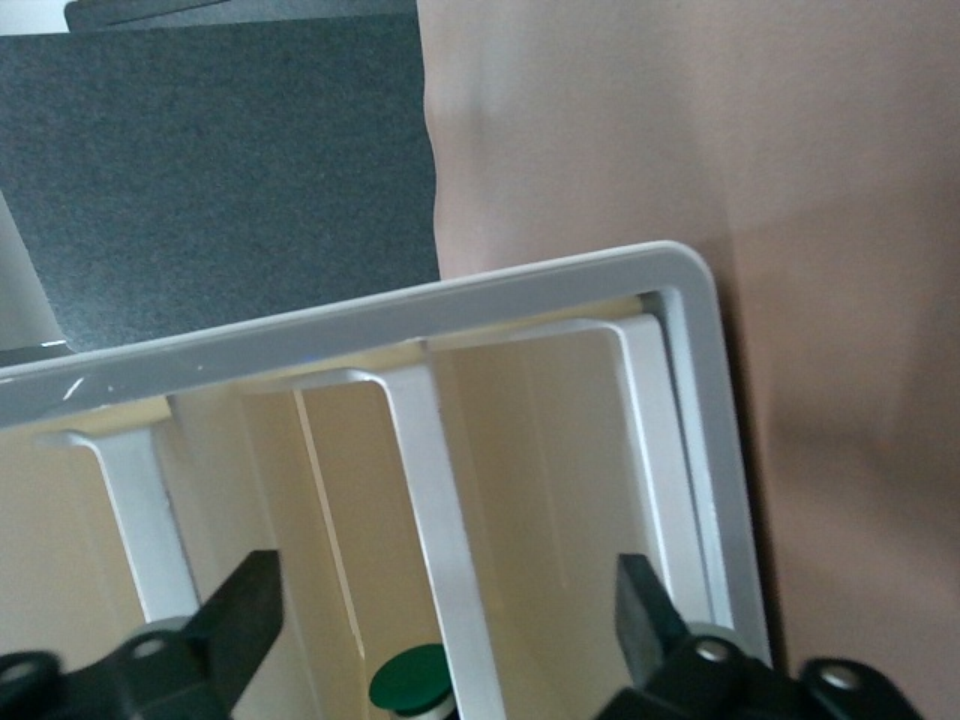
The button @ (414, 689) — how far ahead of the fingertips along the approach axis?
6.6 cm.
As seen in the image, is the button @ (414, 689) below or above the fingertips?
Below.
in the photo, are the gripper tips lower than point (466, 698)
No.
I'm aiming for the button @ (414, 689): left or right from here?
Left.
